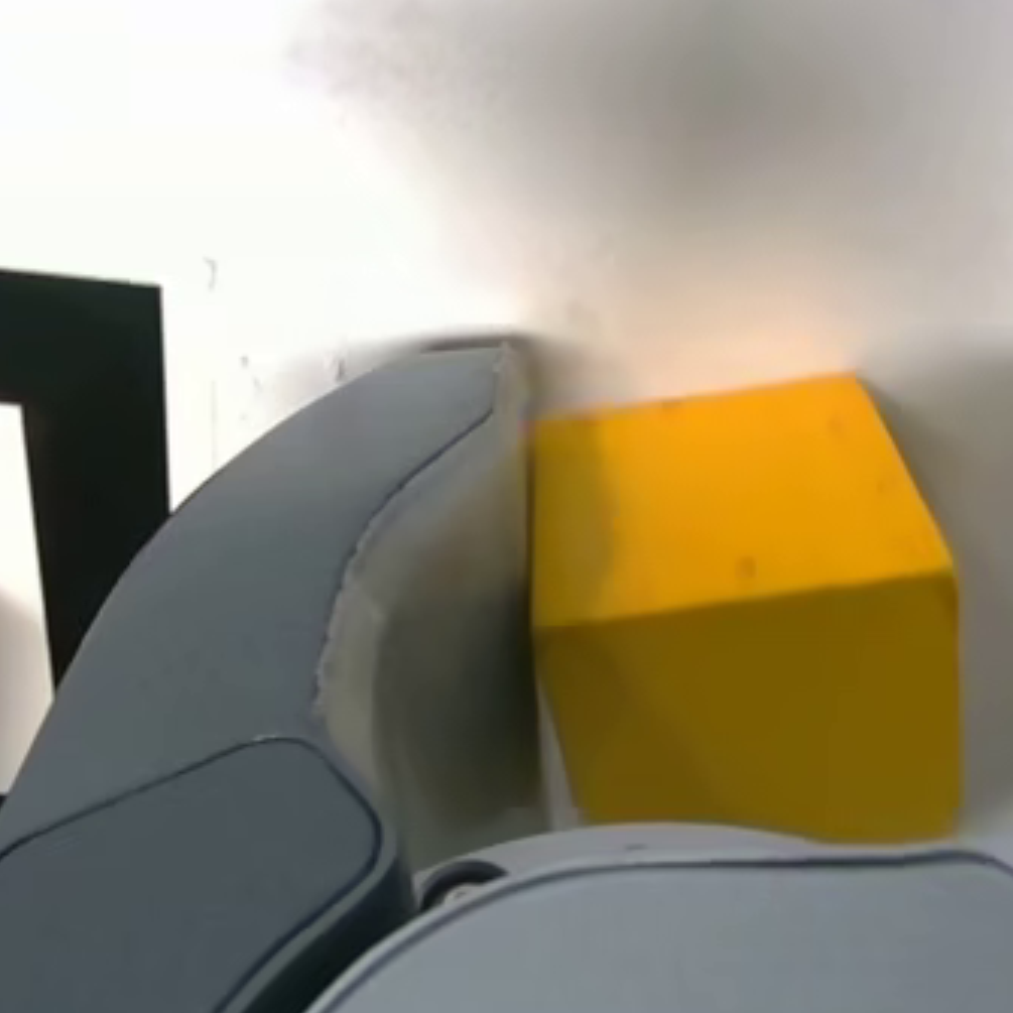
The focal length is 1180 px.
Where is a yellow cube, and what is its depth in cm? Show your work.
Location: (742, 566)
Edge pixels: (533, 618), (953, 605)
Size in pixels = sqrt((953 - 533)^2 + (618 - 605)^2) = 420 px
Physical size ≈ 4.0 cm
Distance = focal length * physical size / size in pixels = 1180 * 4.0 / 420 = 11.2 cm
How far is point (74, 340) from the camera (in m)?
0.14
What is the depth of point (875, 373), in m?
0.14
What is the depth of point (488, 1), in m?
0.12
